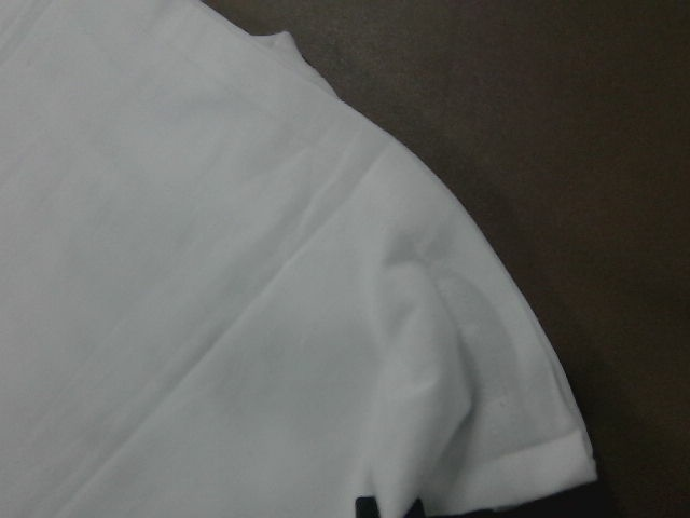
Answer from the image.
I need to know which is nearer the camera, point (x=360, y=352) or point (x=173, y=248).
point (x=360, y=352)
I want the one farther from the camera, point (x=505, y=23) or point (x=45, y=62).
point (x=45, y=62)
Depth reading at point (x=356, y=501)? (in mm) Just the number.
163
Point (x=400, y=289) or point (x=249, y=145), which one's closer?
point (x=400, y=289)
